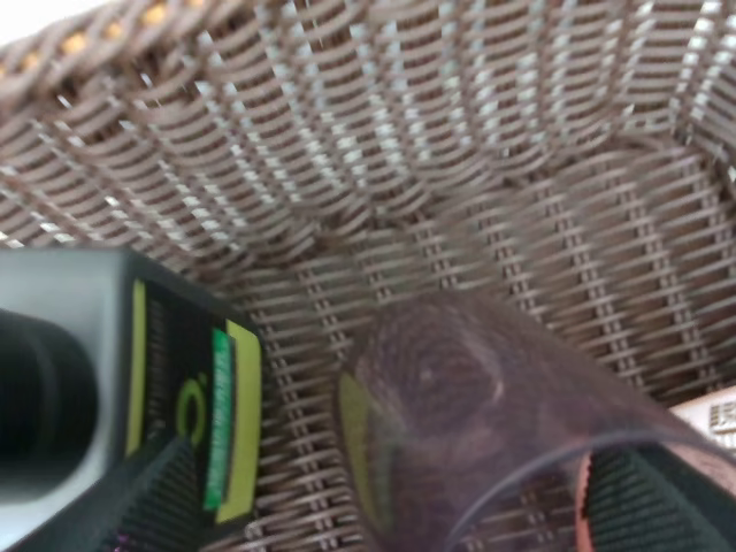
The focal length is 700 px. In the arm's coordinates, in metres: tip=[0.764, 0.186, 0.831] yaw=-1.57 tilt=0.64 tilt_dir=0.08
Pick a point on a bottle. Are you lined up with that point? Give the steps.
Bottle: pixel (121, 353)
Spot straight below the gripper: (402, 449)
Gap right in the picture ~ -0.049 m
Gap up in the picture ~ 0.017 m
Picture right, in the arm's axes = (cos(yaw), sin(yaw)) = (cos(-1.57), sin(-1.57)) = (0.001, -1.000)
Picture up, in the arm's axes = (-sin(yaw), cos(yaw)) = (1.000, 0.001)
Move = gap right * picture right + gap up * picture up = -0.049 * (0.001, -1.000) + 0.017 * (1.000, 0.001) = (0.017, 0.049) m
New position = tip + move = (0.764, 0.186) + (0.017, 0.049) = (0.781, 0.235) m
Length of the move = sqrt(0.017**2 + 0.049**2) = 0.052 m
Lined up (within 0.02 m)? 0.052 >= 0.02, so no
